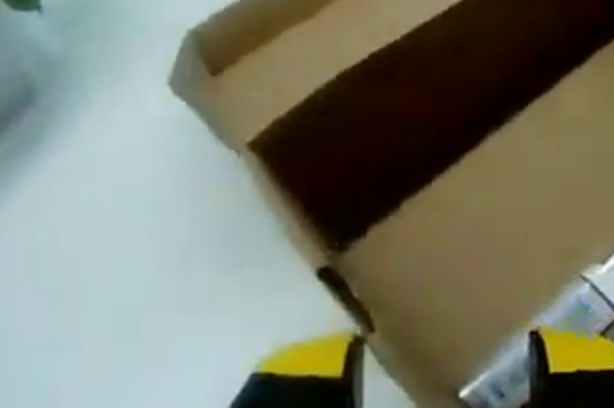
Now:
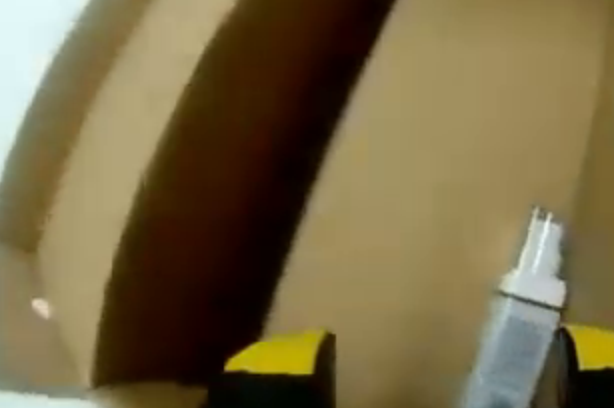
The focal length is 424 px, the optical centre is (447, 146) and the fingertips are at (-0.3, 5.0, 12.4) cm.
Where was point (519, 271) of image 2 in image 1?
[604, 268]
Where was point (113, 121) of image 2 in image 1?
[318, 35]
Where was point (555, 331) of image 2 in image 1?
[607, 328]
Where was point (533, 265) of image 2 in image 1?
out of view
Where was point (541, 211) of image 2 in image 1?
out of view
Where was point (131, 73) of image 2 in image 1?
[349, 12]
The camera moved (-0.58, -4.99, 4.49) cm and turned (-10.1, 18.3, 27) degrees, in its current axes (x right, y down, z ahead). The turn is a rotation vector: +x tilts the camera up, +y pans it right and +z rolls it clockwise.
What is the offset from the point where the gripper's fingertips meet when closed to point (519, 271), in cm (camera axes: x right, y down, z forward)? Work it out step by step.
In image 1: (604, 268)
Lens distortion: large, but it has little effect on this depth
Without the rotation = (604, 268) rotated by (10.1, -18.3, -27) degrees = (482, 140)
Disparity in y = 140 − 271 = -131 px
Pixels from centre = 140 − 146 = -6 px
Depth = (focal length × move down − pixels from centre × move ahead) ÷ disparity = (424 × (-4.99) − (-6) × 4.49) ÷ (-131) = (-2115.76 − (-26.94)) ÷ (-131) = -2088.82 ÷ (-131) = 15.9 cm
Right of the camera ≈ 2.8 cm
Down from the camera ≈ 4.9 cm
From the fingertips = (right, down, depth) − fingertips = (2.8, 4.9, 15.9) − (-0.3, 5.0, 12.4) = (3.1, -0.1, 3.5) cm
Would closing now pinch that exact spot? no
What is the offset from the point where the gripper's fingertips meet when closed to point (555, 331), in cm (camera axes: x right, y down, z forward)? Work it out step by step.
In image 1: (607, 328)
Lens distortion: large, but it has little effect on this depth
Without the rotation = (607, 328) rotated by (10.1, -18.3, -27) degrees = (505, 185)
Disparity in y = 185 − 331 = -146 px
Pixels from centre = 185 − 146 = 39 px
Depth = (focal length × move down − pixels from centre × move ahead) ÷ disparity = (424 × (-4.99) − 39 × 4.49) ÷ (-146) = (-2115.76 − 175.11) ÷ (-146) = -2290.87 ÷ (-146) = 15.7 cm
Right of the camera ≈ 4.4 cm
Down from the camera ≈ 7.6 cm
From the fingertips = (right, down, depth) − fingertips = (4.4, 7.6, 15.7) − (-0.3, 5.0, 12.4) = (4.7, 2.6, 3.3) cm
Would closing now pinch that exact spot? no
